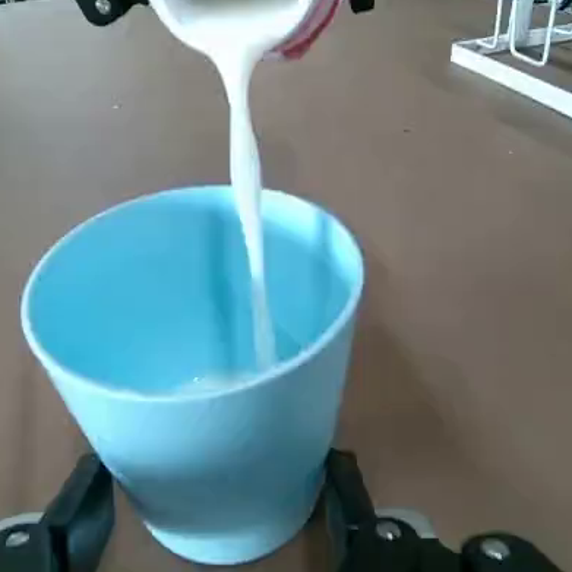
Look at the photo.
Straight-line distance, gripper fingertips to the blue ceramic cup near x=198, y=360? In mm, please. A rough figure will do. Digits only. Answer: 38
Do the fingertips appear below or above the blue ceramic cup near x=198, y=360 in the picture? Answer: below
